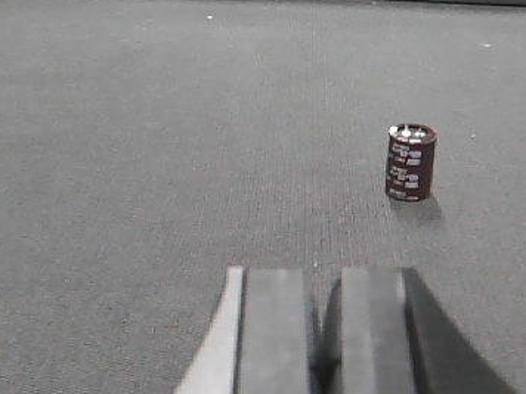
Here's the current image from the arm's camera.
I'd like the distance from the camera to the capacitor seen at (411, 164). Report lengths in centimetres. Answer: around 44.9 centimetres
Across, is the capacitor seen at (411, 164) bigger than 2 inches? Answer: no
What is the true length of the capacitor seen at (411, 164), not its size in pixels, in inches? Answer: around 1.9 inches
